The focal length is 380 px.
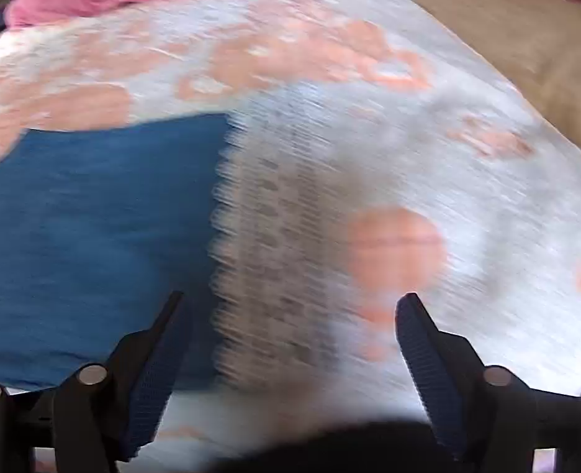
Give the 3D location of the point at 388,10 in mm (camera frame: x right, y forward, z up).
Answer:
(142, 464, 322)

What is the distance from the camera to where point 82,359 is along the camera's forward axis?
0.564 feet

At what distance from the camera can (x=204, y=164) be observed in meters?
0.244

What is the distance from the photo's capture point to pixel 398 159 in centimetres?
23.4

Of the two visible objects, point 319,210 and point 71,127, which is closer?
point 319,210

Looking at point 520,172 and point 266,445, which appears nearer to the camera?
point 266,445

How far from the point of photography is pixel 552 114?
27.1cm

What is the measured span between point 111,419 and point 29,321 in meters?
0.172

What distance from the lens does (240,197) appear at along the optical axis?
0.222m

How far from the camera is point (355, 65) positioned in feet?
1.116

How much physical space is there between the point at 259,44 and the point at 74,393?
0.433m

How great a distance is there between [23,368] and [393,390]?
0.658 feet

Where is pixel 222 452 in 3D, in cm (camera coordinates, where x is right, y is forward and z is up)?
(-3.3, 16.1, -10.5)

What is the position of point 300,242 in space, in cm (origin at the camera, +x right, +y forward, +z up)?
(0.5, 19.7, -0.3)

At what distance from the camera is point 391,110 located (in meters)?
0.286

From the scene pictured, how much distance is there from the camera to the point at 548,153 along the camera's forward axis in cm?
22.5

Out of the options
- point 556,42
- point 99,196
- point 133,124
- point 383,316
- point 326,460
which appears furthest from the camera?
point 556,42

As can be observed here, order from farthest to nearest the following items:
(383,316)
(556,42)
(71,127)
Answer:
1. (556,42)
2. (71,127)
3. (383,316)

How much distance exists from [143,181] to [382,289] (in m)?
0.171

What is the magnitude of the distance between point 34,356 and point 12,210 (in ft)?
0.444

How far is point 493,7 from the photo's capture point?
497 mm

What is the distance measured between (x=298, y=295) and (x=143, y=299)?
0.081 m
